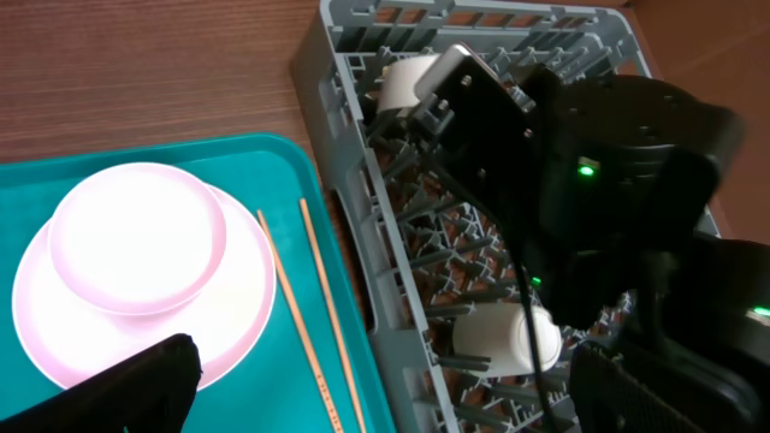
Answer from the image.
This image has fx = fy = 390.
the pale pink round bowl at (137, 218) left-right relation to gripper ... left
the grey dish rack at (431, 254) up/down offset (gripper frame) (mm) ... down 149
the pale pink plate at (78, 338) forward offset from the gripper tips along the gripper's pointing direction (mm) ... 159
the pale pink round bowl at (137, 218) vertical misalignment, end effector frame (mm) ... down 77
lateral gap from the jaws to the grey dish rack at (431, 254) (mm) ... right 49
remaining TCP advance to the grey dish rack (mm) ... 291
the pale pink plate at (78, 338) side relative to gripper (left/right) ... left
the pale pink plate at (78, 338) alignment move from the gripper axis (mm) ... left 241, then down 146
